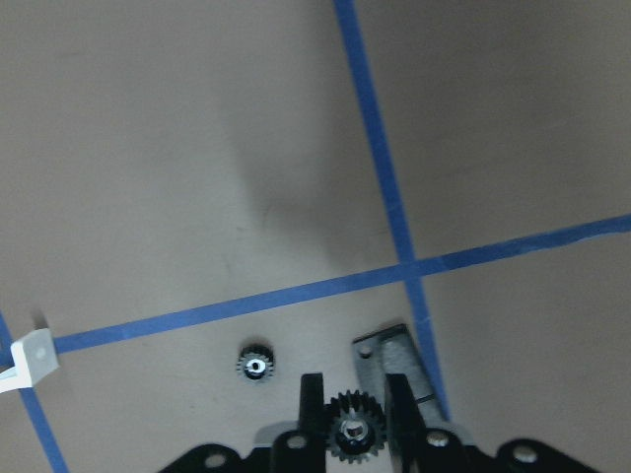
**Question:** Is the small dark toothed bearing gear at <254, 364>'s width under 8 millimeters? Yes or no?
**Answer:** No.

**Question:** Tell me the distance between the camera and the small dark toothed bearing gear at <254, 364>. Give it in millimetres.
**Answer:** 270

